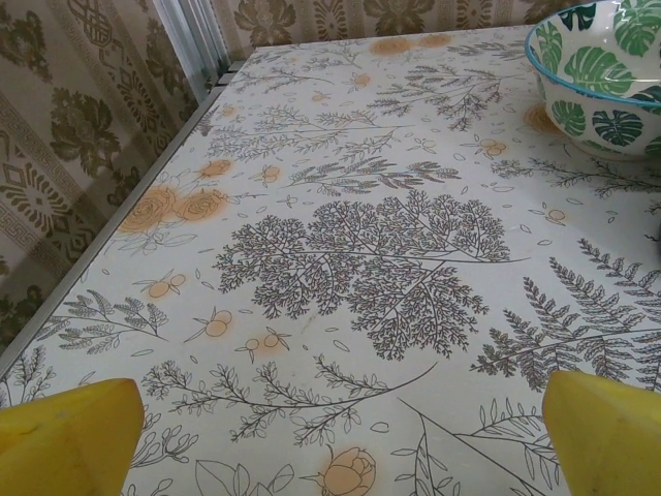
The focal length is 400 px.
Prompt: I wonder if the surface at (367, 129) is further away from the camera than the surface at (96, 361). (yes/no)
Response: yes

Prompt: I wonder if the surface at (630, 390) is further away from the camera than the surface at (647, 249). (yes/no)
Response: no

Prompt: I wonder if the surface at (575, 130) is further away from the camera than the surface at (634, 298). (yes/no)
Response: yes

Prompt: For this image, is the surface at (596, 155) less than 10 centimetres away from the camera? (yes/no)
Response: no

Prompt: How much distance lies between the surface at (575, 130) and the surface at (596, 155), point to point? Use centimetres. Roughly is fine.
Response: 3

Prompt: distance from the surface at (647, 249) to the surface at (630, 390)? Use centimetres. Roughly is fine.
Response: 14

